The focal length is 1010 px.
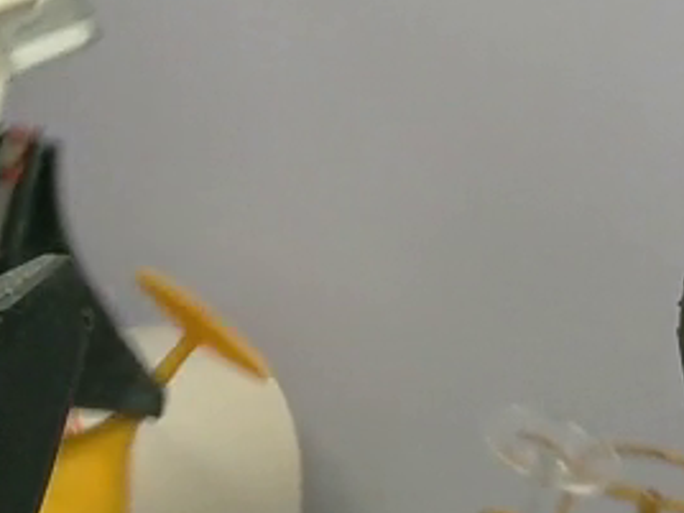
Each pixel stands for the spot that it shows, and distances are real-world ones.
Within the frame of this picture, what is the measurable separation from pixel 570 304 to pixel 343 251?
189 millimetres

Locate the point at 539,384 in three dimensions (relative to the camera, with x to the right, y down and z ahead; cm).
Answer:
(15.6, 9.9, 79.2)

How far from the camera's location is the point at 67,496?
15.66 inches

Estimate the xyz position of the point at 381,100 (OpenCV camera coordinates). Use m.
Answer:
(0.031, -0.122, 0.781)

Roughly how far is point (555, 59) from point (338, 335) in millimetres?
292

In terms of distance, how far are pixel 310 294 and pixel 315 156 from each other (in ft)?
0.384

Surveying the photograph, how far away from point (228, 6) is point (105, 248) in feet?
0.820

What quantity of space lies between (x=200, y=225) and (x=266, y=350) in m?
0.121

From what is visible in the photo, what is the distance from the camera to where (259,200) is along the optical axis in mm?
845

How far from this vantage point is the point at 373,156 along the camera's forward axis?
2.612 feet

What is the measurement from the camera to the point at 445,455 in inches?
33.08

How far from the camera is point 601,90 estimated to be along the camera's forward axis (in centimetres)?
71.4

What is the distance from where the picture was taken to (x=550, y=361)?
2.570 feet

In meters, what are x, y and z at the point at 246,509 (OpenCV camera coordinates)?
(-0.066, 0.176, 0.735)

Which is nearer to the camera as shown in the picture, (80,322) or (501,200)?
(80,322)

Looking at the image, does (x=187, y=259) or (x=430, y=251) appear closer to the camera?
(x=430, y=251)

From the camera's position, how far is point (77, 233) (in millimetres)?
922

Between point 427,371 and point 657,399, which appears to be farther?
point 427,371

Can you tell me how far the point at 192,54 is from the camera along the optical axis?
2.736 ft

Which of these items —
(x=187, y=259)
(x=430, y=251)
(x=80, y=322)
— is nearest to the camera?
(x=80, y=322)

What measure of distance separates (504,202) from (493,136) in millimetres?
52

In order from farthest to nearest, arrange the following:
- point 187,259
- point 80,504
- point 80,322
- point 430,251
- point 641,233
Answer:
point 187,259 > point 430,251 > point 641,233 > point 80,504 > point 80,322

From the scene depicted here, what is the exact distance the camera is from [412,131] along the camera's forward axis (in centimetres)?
77.8
